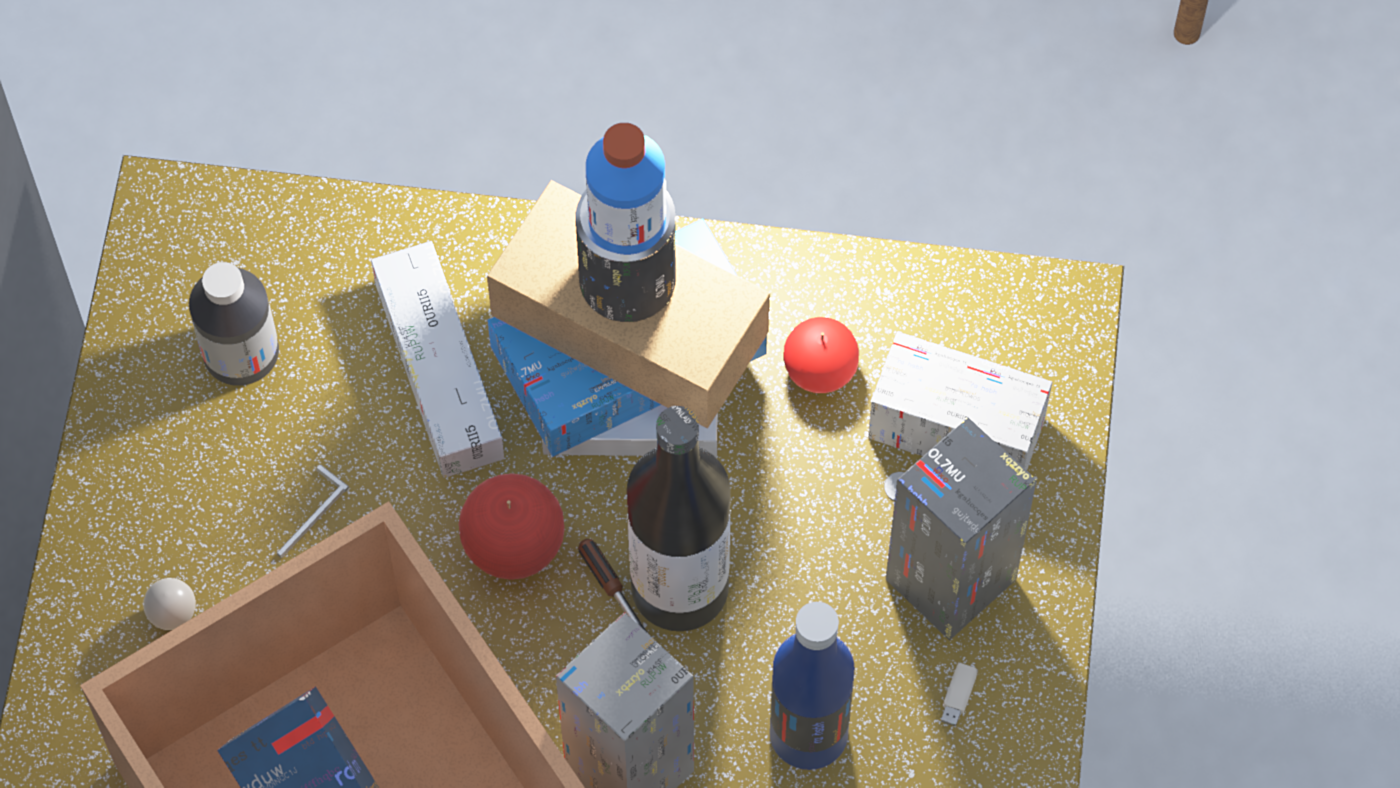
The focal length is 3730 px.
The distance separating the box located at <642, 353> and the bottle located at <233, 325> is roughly 0.33 m.
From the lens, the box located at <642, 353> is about 2.81 m away.
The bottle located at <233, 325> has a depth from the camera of 2.88 m.
